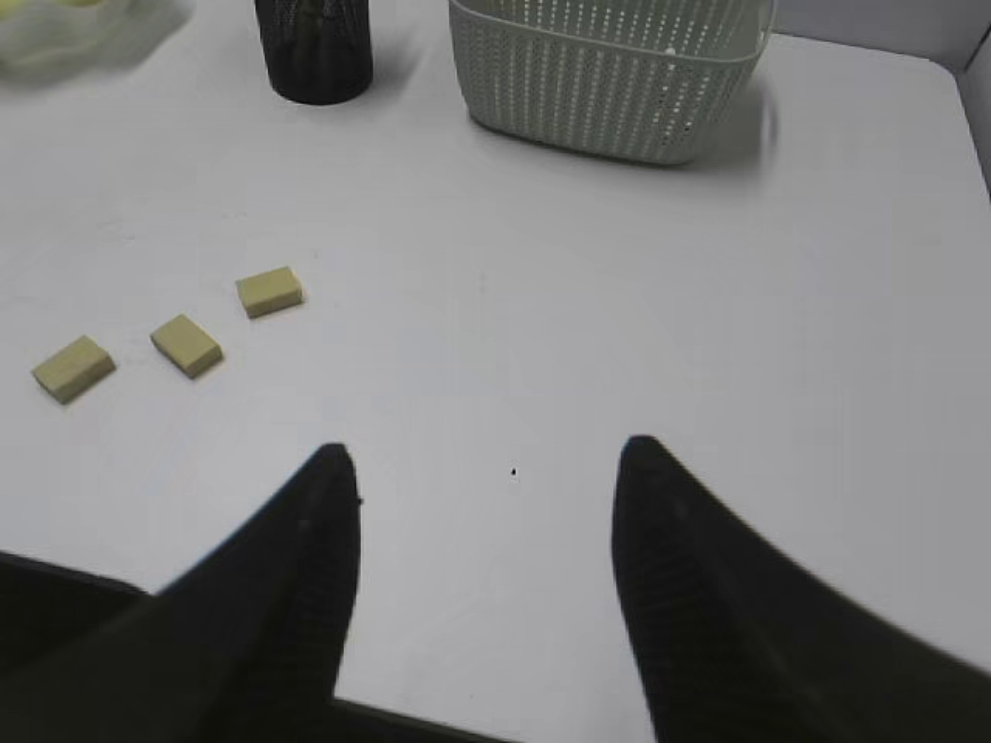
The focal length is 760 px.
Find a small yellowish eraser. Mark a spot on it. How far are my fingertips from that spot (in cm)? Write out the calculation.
Where the fingertips would meet: pixel (491, 502), depth ≈ 12.1 cm
Small yellowish eraser: pixel (81, 364), depth ≈ 37.9 cm
Ahead = object depth - fingertip depth = 37.9 - 12.1 = 25.8 cm
Right of the fingertips ≈ -20.5 cm
Down from the fingertips ≈ -1.5 cm
Straight-line distance = √(ahead² + right² + down²) = √(25.8² + (-20.5)² + (-1.5)²) = 33.0 cm
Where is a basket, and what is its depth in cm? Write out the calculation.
Location: (613, 78)
Opposite edges: (459, 82), (745, 82)
Size in the image = 745 - 459 = 286 px
Physical size ≈ 18.1 cm
Depth = focal length × physical size / size in the image = 760 × 18.1 / 286 = 48.1 cm
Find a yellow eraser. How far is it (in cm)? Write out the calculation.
Location: (276, 290)
Opposite edges: (242, 300), (299, 283)
Size in the image = √((299 - 242)² + (300 - 283)²) = 59 px
Physical size ≈ 3.2 cm
Depth = focal length × physical size / size in the image = 760 × 3.2 / 59 = 41.2 cm
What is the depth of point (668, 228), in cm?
47.7
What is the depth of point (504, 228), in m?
0.47
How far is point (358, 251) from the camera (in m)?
0.45
